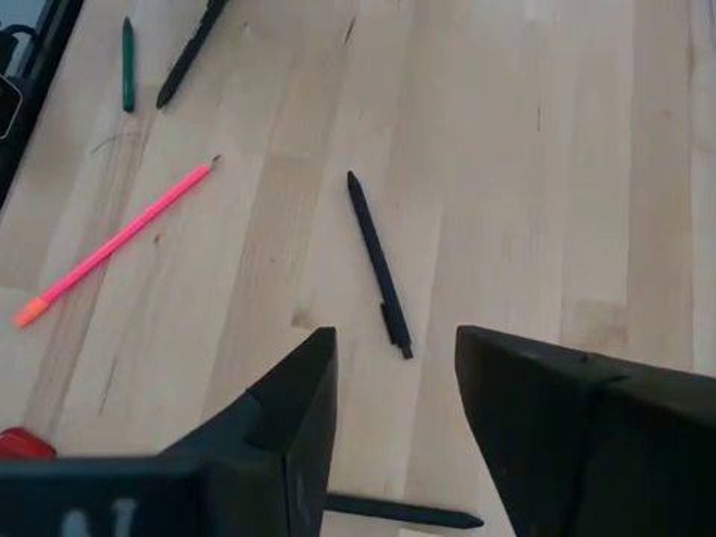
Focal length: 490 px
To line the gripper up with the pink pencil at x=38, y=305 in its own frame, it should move 239 millimeters to the left and 89 millimeters down.
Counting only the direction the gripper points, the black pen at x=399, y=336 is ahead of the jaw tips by 203 millimeters.
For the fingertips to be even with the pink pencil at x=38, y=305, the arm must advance 213 millimeters.
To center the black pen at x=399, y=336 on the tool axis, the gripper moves 16 millimeters to the right and 108 millimeters down.
